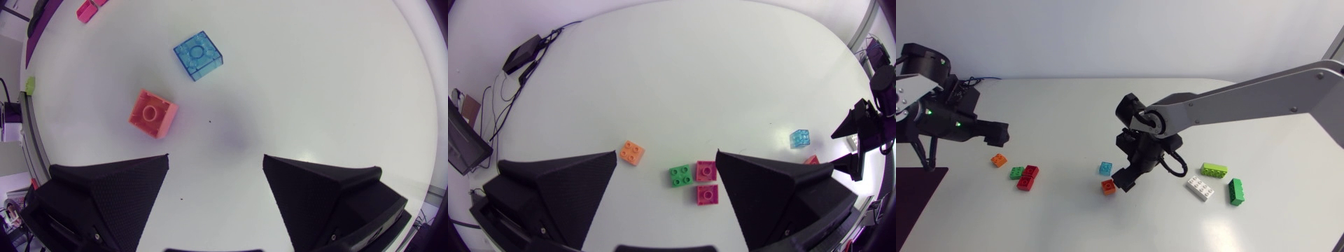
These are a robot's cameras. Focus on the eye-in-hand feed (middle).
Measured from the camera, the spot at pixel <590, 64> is 38.0 cm away.
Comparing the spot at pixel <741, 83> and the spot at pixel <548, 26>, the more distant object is the spot at pixel <548, 26>.
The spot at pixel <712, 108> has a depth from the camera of 28.9 cm.
